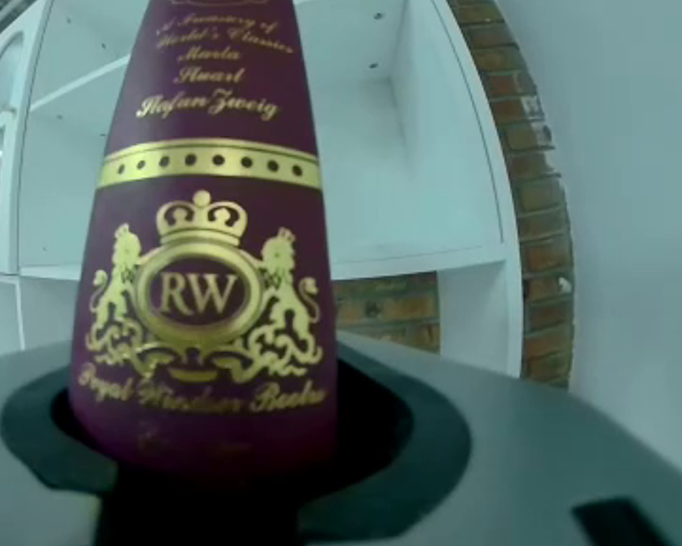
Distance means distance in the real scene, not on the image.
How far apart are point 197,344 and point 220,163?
0.124 ft

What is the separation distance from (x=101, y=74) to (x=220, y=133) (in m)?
0.454

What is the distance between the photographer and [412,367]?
8.4cm

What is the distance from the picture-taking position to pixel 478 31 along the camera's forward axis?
513 mm

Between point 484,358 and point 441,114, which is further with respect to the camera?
point 484,358

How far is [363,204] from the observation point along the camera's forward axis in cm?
50.5

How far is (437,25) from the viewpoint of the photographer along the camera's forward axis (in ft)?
0.802

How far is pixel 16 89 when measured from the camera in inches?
9.09

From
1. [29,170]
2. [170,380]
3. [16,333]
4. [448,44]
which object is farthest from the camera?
[16,333]

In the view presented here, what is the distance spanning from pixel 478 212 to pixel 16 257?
2.221 feet

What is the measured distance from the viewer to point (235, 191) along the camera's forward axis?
5.5 cm

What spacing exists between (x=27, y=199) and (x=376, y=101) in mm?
685

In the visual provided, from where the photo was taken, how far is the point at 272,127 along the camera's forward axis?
0.061 m

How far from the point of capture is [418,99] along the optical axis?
14.36 inches

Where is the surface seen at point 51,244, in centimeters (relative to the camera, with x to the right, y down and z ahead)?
(-53.4, -1.7, 36.3)

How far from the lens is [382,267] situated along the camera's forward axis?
0.914 ft

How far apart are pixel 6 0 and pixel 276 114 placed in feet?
6.436

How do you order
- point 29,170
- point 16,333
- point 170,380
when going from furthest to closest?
point 16,333, point 29,170, point 170,380

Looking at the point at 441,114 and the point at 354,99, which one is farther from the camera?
the point at 354,99

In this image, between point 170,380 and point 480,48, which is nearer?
point 170,380

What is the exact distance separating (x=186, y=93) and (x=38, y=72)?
0.662 m

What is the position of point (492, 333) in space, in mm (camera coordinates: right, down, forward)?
(164, 69, 325)

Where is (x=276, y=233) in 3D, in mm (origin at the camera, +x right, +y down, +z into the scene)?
(-14, -8, 61)
